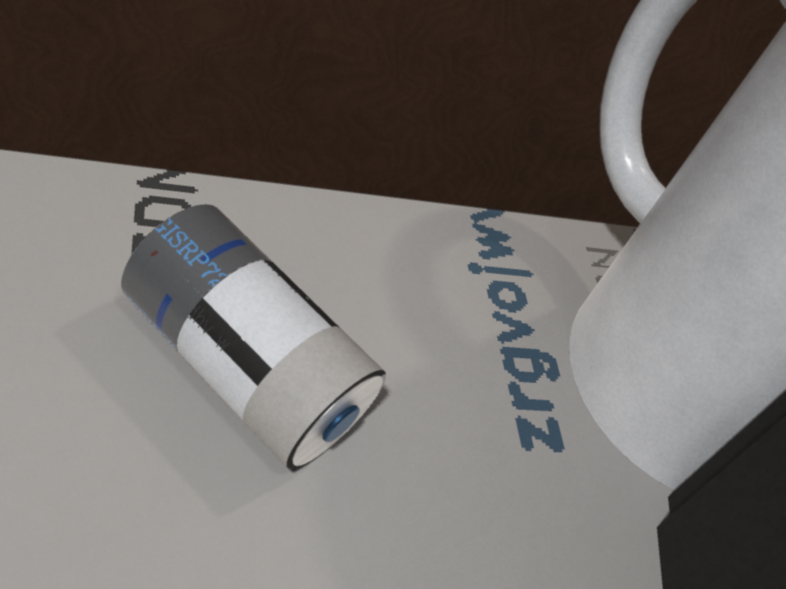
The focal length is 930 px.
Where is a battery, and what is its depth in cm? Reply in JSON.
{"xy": [251, 333], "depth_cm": 17.1}
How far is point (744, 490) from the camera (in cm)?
17.2
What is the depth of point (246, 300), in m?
0.17
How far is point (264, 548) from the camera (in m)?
0.17
